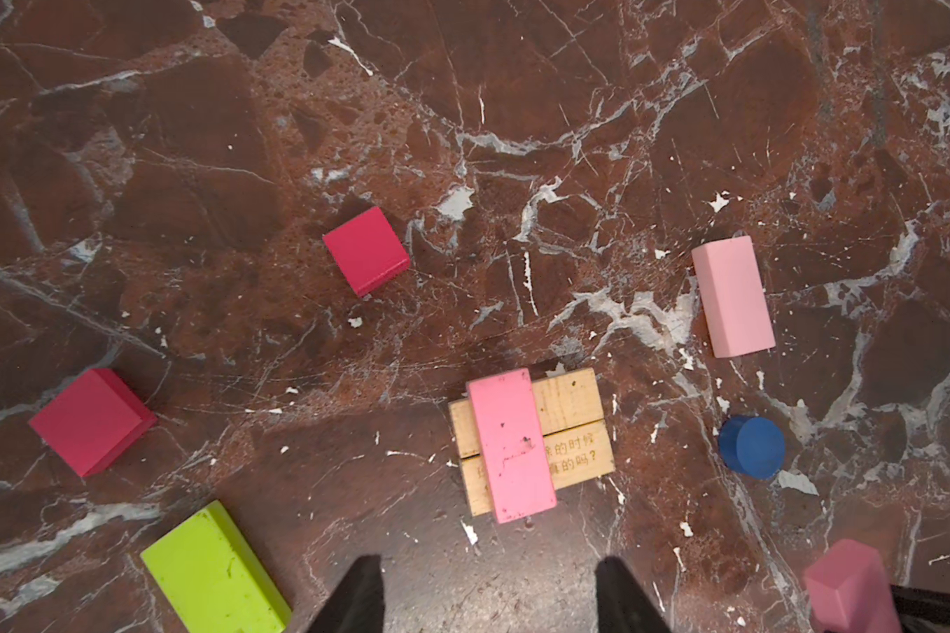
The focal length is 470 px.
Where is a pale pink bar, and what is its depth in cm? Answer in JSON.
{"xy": [724, 260], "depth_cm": 26.1}
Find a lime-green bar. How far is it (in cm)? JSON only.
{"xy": [225, 598], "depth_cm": 19.9}
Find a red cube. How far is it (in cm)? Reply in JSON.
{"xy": [89, 423], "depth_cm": 19.6}
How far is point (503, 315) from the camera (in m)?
0.250
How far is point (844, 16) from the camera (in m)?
0.316
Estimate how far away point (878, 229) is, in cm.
30.2
